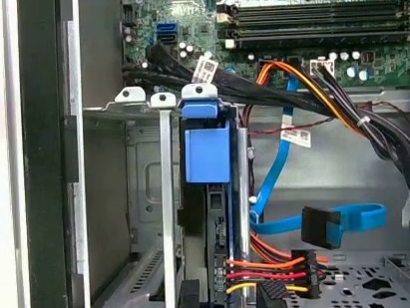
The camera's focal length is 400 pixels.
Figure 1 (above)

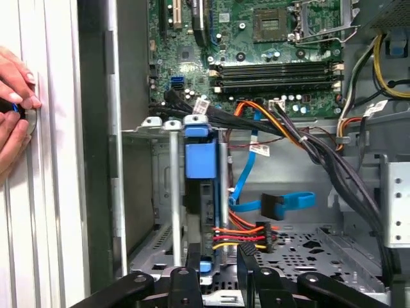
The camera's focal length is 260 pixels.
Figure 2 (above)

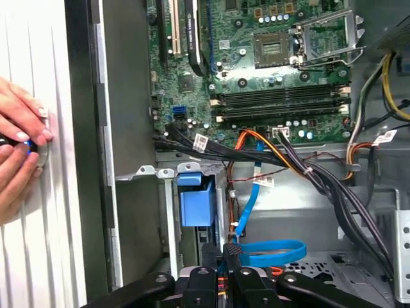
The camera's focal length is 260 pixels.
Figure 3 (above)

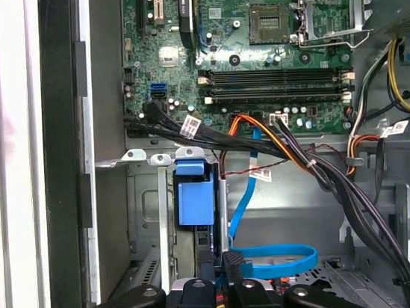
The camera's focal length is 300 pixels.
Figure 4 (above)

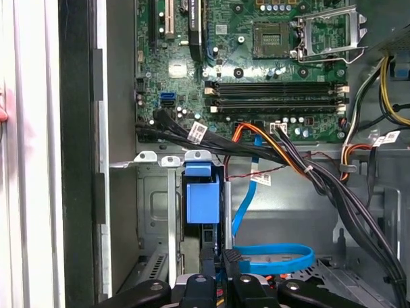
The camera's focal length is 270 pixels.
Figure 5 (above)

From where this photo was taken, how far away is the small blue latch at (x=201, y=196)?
The small blue latch at (x=201, y=196) sits about 0.175 meters away.
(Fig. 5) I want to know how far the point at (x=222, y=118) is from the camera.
It's about 0.313 meters away.
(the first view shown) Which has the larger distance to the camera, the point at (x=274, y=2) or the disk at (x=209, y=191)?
It would be the point at (x=274, y=2).
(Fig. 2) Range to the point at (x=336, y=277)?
Depth: 0.221 meters.
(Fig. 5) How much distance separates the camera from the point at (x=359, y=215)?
Roughly 0.236 meters.
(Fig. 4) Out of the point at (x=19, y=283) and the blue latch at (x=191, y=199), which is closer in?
The blue latch at (x=191, y=199) is nearer.
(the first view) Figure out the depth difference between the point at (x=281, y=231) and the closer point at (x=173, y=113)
Approximately 0.039 meters.
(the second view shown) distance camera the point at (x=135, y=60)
About 0.274 meters from the camera.
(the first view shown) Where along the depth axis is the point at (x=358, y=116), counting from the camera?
That's 0.266 meters.
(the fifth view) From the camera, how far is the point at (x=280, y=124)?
Close to 0.292 meters.
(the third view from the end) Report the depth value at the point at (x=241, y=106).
It's about 0.318 meters away.
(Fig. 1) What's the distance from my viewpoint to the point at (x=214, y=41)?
0.328 meters or so.
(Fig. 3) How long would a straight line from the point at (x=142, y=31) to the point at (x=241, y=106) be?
Roughly 0.154 meters in a straight line.
